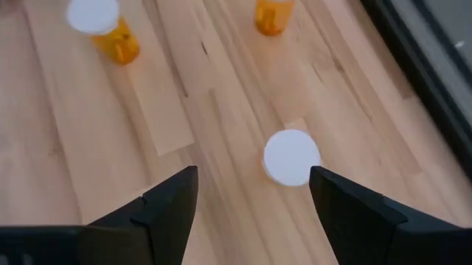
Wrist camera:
<question>Pushing the orange medicine bottle @ x=94, y=18 from its left side in the image, would it travel toward the middle or the edge of the photo?</question>
<answer>The middle.</answer>
<question>A speaker who always confuses left and right asks for 'the left one' of the white cap @ x=290, y=151 and the orange medicine bottle @ x=94, y=18 in this picture. Which do they actually want, the orange medicine bottle @ x=94, y=18 or the white cap @ x=290, y=151?</question>
<answer>The white cap.</answer>
